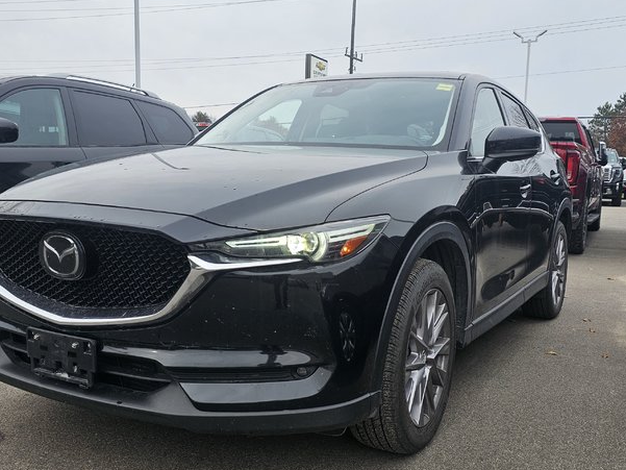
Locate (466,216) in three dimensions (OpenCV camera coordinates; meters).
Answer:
(0.70, -0.08, 3.05)

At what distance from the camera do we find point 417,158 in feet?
9.74

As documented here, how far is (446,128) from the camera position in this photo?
3.33 metres

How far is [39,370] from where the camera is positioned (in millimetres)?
2430

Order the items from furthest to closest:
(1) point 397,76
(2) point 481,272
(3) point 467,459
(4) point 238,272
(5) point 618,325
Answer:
(5) point 618,325 > (1) point 397,76 > (2) point 481,272 > (3) point 467,459 > (4) point 238,272

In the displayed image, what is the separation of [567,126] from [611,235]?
206 cm

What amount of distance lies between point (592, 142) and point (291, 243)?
41.0 feet

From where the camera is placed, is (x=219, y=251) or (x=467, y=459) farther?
(x=467, y=459)

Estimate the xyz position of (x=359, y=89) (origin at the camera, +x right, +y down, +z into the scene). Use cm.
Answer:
(27, -83, 385)

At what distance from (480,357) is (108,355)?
2.58 meters

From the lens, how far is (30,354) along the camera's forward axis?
244 centimetres

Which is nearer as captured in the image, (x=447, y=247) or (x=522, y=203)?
(x=447, y=247)

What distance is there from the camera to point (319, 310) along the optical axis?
7.08 ft

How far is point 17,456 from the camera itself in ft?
8.78

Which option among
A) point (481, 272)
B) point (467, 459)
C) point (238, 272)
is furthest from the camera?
point (481, 272)

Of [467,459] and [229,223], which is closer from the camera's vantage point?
[229,223]

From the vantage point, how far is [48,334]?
93.8 inches

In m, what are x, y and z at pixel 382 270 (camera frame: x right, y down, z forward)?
(0.24, 0.12, 2.34)

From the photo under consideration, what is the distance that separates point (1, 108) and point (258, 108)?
6.91 ft

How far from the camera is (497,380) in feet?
12.3

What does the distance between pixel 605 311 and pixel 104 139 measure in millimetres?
4450

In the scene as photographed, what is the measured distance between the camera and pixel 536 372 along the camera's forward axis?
12.8 ft

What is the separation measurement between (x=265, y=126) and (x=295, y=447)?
1873mm
